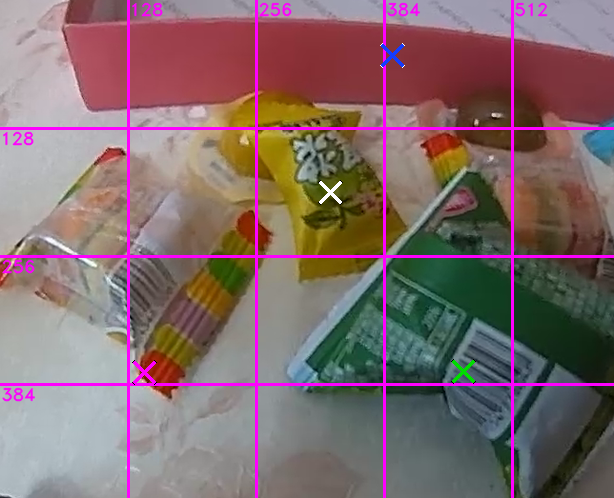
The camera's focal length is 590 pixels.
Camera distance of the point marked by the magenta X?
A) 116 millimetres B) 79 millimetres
A) 116 millimetres
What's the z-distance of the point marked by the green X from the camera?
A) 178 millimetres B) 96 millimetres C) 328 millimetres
B) 96 millimetres
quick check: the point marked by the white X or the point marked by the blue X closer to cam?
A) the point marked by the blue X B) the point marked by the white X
B) the point marked by the white X
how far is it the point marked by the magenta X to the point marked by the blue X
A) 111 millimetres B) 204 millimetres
A) 111 millimetres
